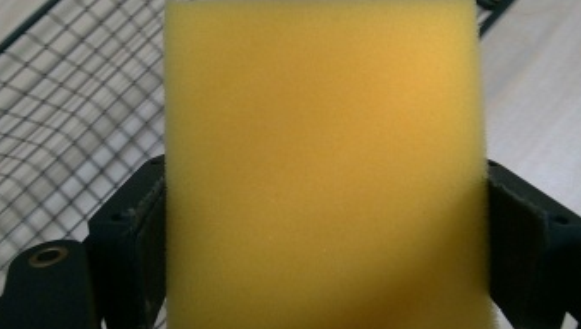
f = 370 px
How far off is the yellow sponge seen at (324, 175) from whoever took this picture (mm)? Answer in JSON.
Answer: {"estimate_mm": 76}
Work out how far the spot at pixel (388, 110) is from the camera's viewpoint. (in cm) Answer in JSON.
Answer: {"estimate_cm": 7.6}
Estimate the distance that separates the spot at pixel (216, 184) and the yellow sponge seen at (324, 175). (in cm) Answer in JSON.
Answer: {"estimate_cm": 2.2}
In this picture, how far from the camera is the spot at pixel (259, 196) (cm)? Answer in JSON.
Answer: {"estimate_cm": 7.5}
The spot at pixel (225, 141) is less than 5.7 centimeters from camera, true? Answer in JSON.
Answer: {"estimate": false}
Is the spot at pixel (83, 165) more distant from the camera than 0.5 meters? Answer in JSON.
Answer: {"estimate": false}
